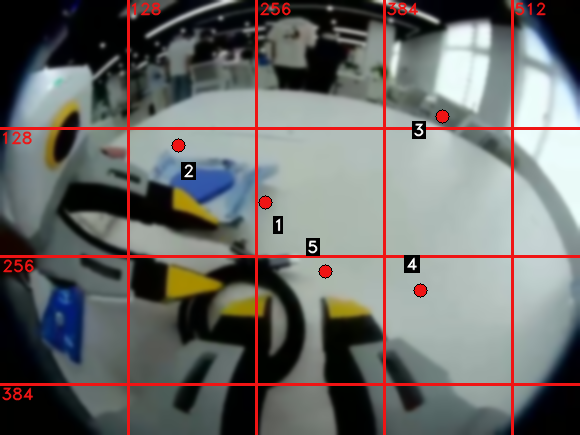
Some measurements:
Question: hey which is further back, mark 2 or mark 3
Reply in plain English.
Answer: The more distant is mark 3.

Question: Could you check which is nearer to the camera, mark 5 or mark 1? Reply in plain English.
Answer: Mark 5, I think.

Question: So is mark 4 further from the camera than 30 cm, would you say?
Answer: No

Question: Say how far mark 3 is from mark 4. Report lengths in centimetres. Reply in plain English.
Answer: Straight line: 252.1 cm.

